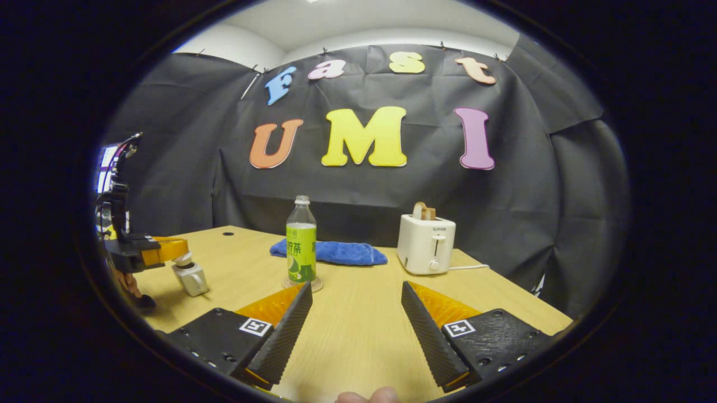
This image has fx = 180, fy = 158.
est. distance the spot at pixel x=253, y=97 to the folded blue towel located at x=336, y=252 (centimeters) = 130.0
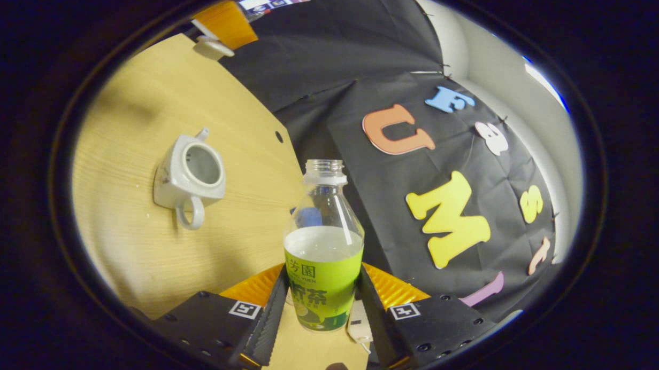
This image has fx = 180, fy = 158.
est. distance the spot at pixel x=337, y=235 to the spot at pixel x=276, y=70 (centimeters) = 94.3
